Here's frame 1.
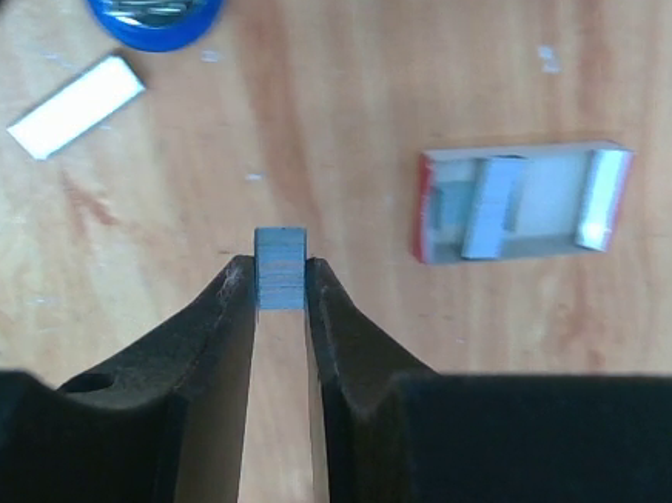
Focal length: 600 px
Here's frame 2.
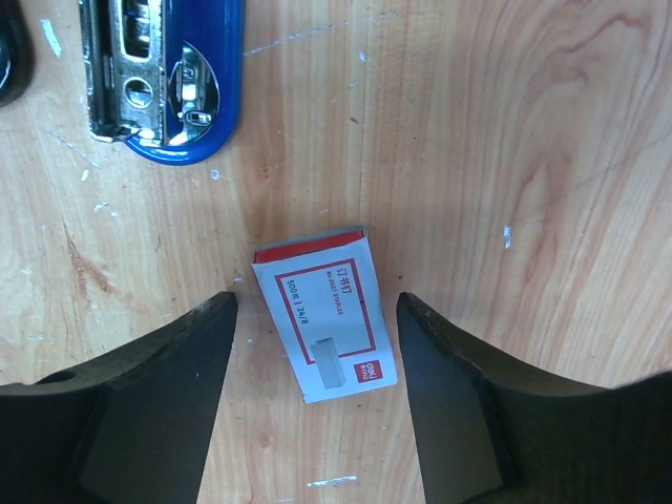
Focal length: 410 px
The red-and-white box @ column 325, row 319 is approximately 3.9 centimetres in width.
